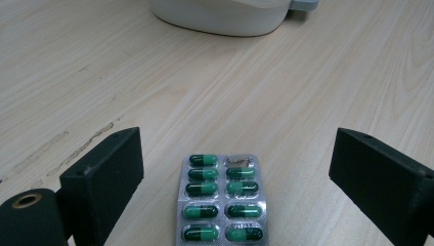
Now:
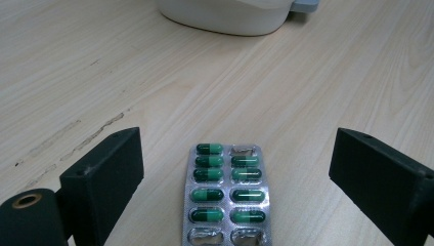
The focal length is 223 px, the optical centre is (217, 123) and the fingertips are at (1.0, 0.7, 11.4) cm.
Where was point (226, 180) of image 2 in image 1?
[220, 194]
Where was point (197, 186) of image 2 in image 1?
[189, 202]
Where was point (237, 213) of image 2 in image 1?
[233, 231]
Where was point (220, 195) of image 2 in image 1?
[214, 212]
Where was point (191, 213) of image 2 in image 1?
[184, 232]
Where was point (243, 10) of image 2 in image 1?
[239, 10]
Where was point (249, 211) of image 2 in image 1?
[245, 228]
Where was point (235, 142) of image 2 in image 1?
[231, 152]
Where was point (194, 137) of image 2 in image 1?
[188, 147]
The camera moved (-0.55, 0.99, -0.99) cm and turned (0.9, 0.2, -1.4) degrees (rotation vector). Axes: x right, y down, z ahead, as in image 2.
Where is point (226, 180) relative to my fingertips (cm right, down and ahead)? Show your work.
Match in image 1: (220, 194)
Lens distortion: small
Without the rotation = (220, 194) rotated by (-0.9, -0.2, 1.4) degrees = (217, 198)
Shift in y = 198 - 180 = 18 px
Pixels from centre = 198 - 123 = 75 px
Depth = (focal length * move down - pixels from centre * move ahead) / shift = (223 * 0.99 - 75 * (-0.99)) / 18 = (220.77 - (-74.25)) / 18 = 295.02 / 18 = 16.4 cm
Right of the camera = (x - centre x) * depth / focal length = (226 - 217) * 16.4 / 223 = 0.7 cm
Down from the camera = (y - centre y) * depth / focal length = (180 - 123) * 16.4 / 223 = 4.2 cm
Offset = (right, down, depth) - fingertips = (0.7, 4.2, 16.4) - (1.0, 0.7, 11.4) = (-0.3, 3.5, 5.0) cm
Would the fingertips close on that exact spot? no
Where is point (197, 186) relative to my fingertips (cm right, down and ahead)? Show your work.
Match in image 1: (189, 202)
Lens distortion: small
Without the rotation = (189, 202) rotated by (-0.9, -0.2, 1.4) degrees = (186, 205)
Shift in y = 205 - 186 = 19 px
Pixels from centre = 205 - 123 = 82 px
Depth = (focal length * move down - pixels from centre * move ahead) / shift = (223 * 0.99 - 82 * (-0.99)) / 19 = (220.77 - (-81.18)) / 19 = 301.95 / 19 = 15.9 cm
Right of the camera = (x - centre x) * depth / focal length = (197 - 217) * 15.9 / 223 = -1.4 cm
Down from the camera = (y - centre y) * depth / focal length = (186 - 123) * 15.9 / 223 = 4.5 cm
Offset = (right, down, depth) - fingertips = (-1.4, 4.5, 15.9) - (1.0, 0.7, 11.4) = (-2.4, 3.8, 4.5) cm
Would the fingertips close on that exact spot? no
